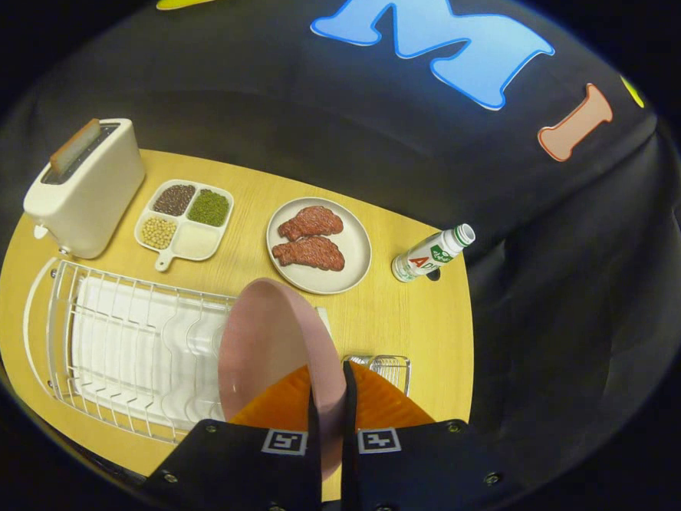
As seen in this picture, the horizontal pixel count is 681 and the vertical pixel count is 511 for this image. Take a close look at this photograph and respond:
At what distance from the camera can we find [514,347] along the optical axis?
2.178 feet

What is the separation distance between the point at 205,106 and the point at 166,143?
0.159 metres

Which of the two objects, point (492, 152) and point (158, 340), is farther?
point (492, 152)

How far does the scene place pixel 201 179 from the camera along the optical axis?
1.482 ft

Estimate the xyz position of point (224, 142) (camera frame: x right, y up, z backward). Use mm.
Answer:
(-243, 278, -441)

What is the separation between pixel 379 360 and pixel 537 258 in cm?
68.8

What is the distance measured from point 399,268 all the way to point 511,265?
0.560m

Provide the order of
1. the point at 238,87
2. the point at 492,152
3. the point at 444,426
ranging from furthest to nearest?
the point at 492,152 → the point at 238,87 → the point at 444,426

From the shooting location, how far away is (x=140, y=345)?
0.884ft

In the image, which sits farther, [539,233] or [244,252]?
[539,233]

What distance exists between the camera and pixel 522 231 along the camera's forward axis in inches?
28.59

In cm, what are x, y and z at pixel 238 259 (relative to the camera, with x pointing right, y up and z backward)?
(-17.5, -0.7, -41.0)

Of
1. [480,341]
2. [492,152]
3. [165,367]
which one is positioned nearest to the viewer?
[165,367]

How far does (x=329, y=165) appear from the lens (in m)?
0.515

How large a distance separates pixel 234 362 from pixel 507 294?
895mm

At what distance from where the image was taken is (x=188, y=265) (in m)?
0.365

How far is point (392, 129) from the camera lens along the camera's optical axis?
413mm

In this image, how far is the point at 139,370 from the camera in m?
0.250

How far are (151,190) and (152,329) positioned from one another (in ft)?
1.038

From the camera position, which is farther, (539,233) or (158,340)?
(539,233)

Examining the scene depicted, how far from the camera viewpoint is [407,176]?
530mm

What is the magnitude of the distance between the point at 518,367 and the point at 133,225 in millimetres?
1140

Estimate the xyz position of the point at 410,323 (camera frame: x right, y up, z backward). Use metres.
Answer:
(0.149, -0.164, -0.500)
